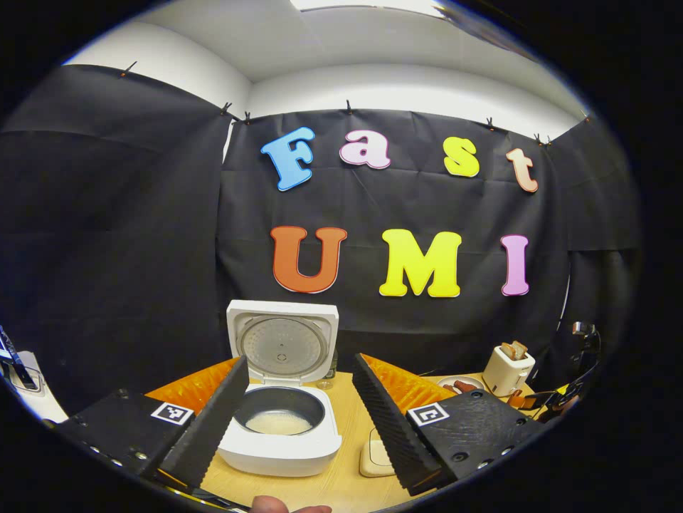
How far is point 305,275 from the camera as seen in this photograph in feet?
2.897

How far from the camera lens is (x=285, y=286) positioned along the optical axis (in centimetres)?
88.6

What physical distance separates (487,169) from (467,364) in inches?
38.16

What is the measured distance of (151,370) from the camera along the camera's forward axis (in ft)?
1.662

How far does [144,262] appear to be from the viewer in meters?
0.550

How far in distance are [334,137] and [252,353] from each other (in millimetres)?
982

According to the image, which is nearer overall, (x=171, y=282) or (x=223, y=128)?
(x=171, y=282)

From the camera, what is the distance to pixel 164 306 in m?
0.619

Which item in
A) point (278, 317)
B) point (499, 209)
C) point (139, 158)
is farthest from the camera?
point (499, 209)

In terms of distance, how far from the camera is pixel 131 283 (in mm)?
501

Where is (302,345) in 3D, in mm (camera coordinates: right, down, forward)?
(-78, 210, 437)

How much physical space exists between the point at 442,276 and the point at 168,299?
1.041m

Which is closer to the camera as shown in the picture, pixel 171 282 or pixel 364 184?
pixel 171 282

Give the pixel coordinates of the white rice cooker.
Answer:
(282, 450)

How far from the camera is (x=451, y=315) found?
81.4 cm

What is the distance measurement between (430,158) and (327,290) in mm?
766

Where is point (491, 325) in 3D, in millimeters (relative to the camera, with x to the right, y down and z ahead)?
(652, 323, 773)

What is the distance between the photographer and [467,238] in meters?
0.827
